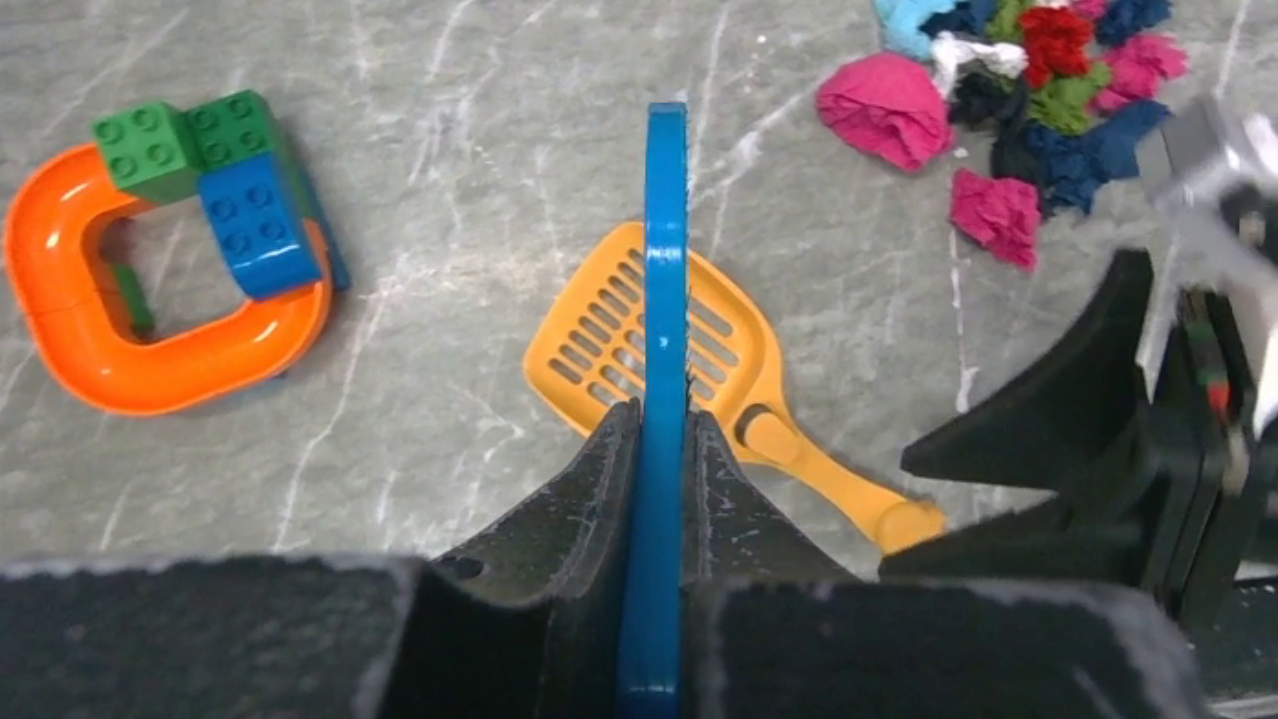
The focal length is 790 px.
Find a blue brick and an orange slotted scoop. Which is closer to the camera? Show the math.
Blue brick: pixel (248, 199), depth ≈ 34.2 cm
Orange slotted scoop: pixel (582, 364), depth ≈ 40.3 cm
Comparison: 34.2 < 40.3
Closer to the camera: blue brick
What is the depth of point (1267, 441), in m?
0.21
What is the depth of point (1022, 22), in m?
0.42
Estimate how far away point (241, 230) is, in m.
0.34
